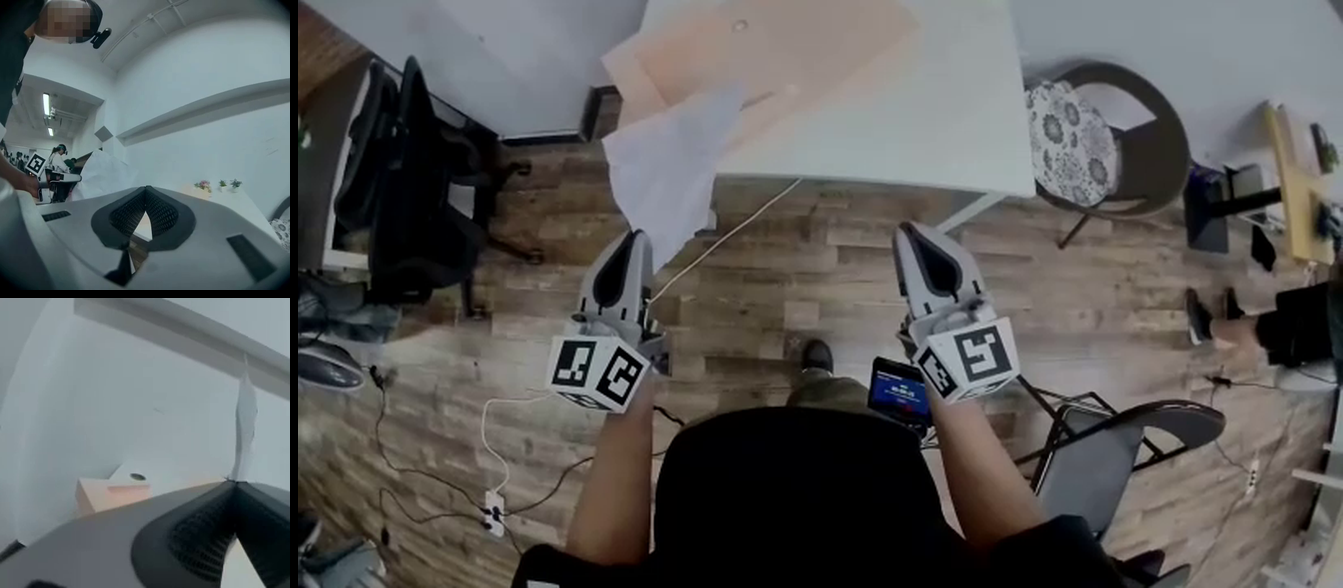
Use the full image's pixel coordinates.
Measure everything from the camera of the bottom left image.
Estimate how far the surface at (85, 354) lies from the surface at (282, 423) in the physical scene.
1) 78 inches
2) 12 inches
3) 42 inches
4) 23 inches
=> 3) 42 inches
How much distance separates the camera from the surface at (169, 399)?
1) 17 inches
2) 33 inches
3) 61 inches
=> 2) 33 inches
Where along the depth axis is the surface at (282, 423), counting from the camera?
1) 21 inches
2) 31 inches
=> 2) 31 inches
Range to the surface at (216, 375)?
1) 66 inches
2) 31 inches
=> 2) 31 inches
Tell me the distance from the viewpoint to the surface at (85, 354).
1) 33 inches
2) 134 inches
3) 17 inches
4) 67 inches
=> 1) 33 inches
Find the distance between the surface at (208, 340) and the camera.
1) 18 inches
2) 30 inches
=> 2) 30 inches
